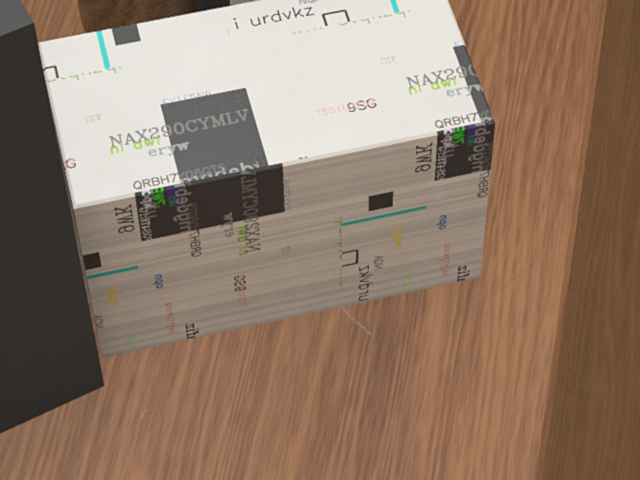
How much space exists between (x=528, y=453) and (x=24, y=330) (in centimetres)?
15.7

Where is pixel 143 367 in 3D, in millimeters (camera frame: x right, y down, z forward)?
(-56, 40, 618)

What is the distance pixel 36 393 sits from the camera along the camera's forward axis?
0.598 m

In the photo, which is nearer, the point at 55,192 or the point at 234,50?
the point at 55,192

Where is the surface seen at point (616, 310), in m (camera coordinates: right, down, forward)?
(0.237, 0.056, 1.563)

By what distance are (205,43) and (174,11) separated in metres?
0.093

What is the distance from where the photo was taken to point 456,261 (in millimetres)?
624

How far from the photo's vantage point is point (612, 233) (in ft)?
5.270

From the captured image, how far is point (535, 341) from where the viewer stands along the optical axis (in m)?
0.622

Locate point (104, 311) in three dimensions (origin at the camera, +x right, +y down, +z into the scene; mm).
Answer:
(-66, 22, 599)

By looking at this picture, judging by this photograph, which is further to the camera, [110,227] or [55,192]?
[110,227]

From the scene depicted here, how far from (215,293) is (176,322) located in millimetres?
17

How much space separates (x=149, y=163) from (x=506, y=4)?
0.194 meters

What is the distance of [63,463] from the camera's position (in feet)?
1.962

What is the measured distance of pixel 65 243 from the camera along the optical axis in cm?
54.8

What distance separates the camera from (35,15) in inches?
27.74

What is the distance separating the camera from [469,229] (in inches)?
24.08

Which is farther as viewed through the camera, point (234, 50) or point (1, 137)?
point (234, 50)

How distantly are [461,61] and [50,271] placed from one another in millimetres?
137

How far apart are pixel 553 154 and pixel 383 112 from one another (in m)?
0.111

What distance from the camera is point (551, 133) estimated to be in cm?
67.1
